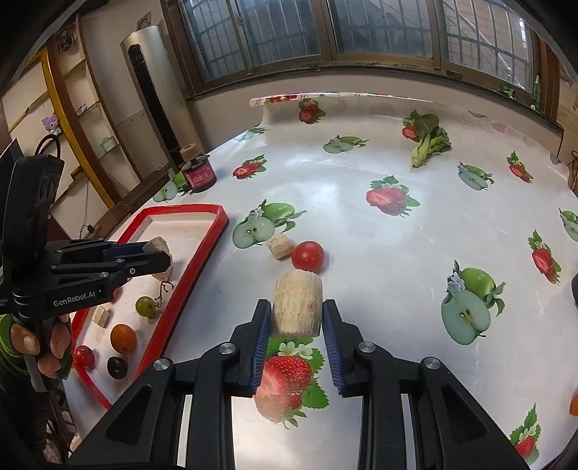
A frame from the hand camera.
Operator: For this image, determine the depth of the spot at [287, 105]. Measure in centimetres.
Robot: 51.3cm
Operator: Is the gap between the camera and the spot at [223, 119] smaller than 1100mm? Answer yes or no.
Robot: no
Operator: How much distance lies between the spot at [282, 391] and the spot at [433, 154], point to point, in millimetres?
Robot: 450mm
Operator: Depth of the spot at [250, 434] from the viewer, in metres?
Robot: 0.133m
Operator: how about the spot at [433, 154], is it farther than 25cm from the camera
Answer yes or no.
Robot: yes
